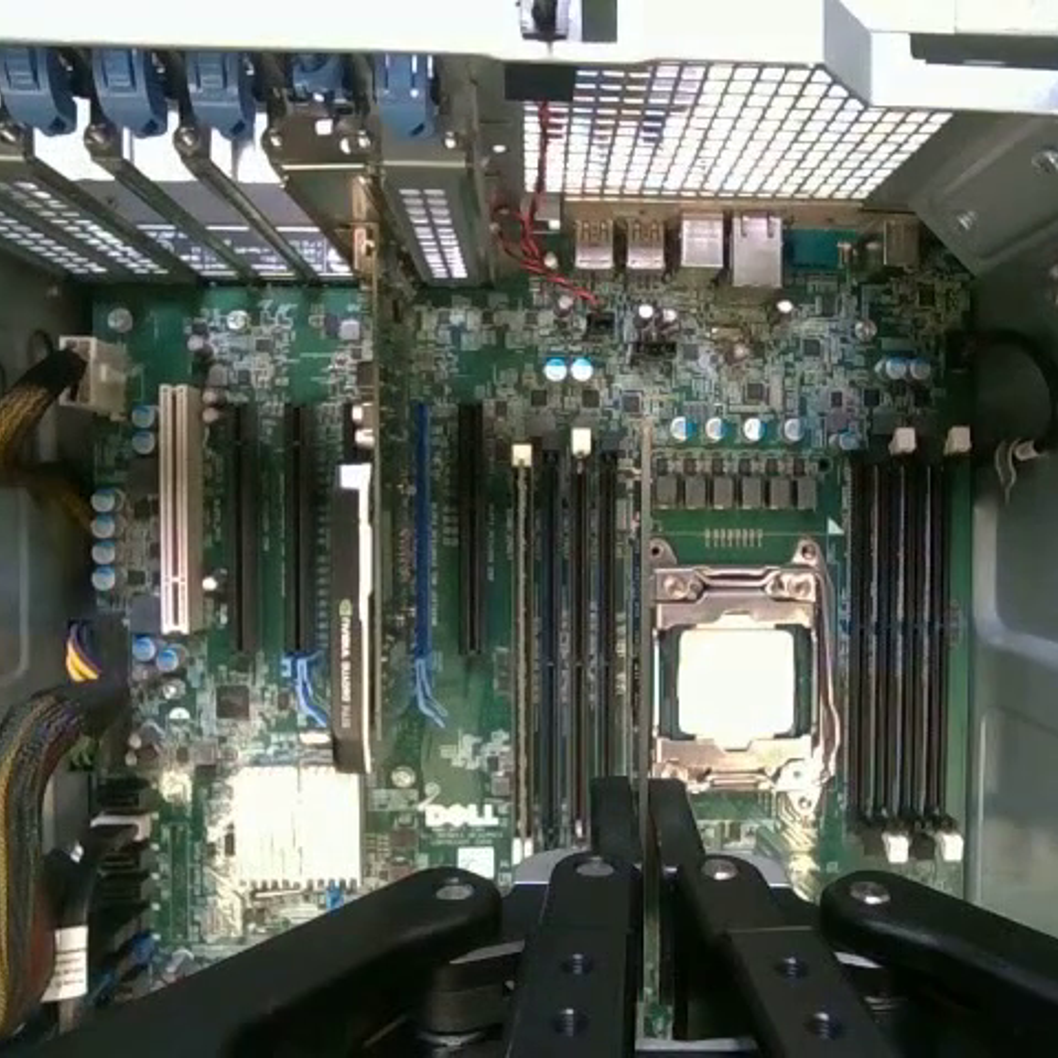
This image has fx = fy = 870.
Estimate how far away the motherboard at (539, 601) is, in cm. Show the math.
Physical span ≈ 31.1 cm
Opposite edges: (122, 637), (965, 565)
Span in the image = √((965 − 122)² + (637 − 565)²) = 846 px
Depth = focal length × physical span ÷ span in the image = 870 × 31.1 ÷ 846 = 32.0 cm
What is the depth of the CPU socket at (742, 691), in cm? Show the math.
Physical span ≈ 8.1 cm
Opposite edges: (741, 568), (743, 788)
Span in the image = √((743 − 741)² + (788 − 568)²) = 220 px
Depth = focal length × physical span ÷ span in the image = 870 × 8.1 ÷ 220 = 32.0 cm
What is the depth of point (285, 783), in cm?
30.9
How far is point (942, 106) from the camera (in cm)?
18.5
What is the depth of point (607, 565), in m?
0.316
